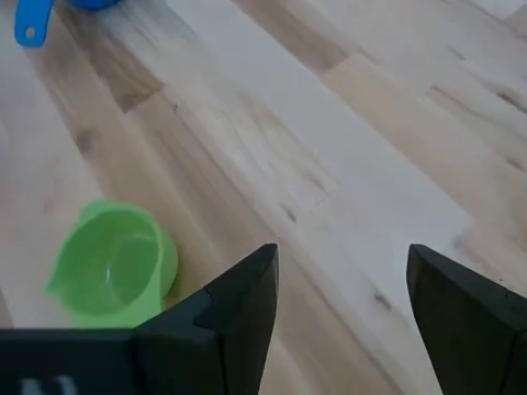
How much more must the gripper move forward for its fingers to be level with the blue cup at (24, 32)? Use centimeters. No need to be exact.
Looks like 22 cm.
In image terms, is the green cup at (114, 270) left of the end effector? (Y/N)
Y
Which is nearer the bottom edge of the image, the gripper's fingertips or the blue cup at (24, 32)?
The gripper's fingertips are closer to the bottom edge than the blue cup at (24, 32).
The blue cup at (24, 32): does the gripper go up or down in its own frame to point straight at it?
It's up in the gripper's frame.
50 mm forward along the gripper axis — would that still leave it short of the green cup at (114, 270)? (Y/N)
Y
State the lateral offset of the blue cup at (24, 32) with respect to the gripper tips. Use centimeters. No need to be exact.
My estimate is 25 cm left.
